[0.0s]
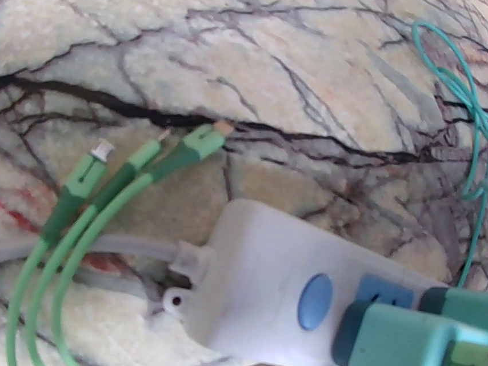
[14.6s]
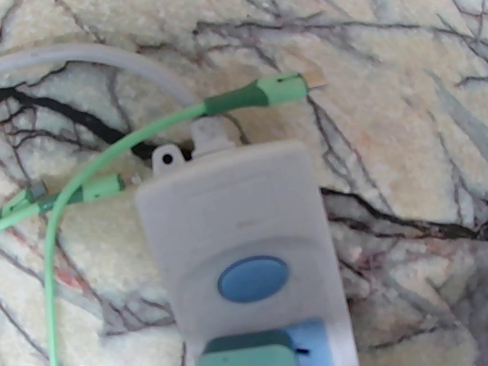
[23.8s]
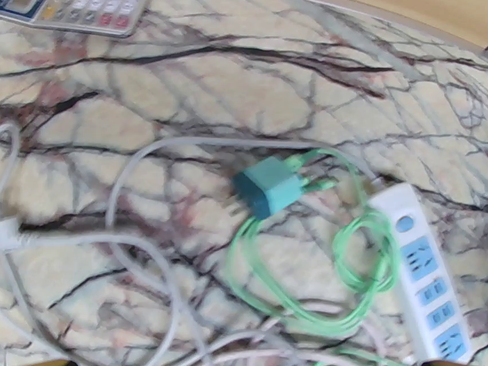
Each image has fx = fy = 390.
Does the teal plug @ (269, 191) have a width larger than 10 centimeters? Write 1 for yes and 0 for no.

0

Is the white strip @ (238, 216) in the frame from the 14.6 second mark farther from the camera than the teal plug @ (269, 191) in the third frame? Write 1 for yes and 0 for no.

0

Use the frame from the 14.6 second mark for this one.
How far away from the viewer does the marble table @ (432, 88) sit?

13.8 centimeters.

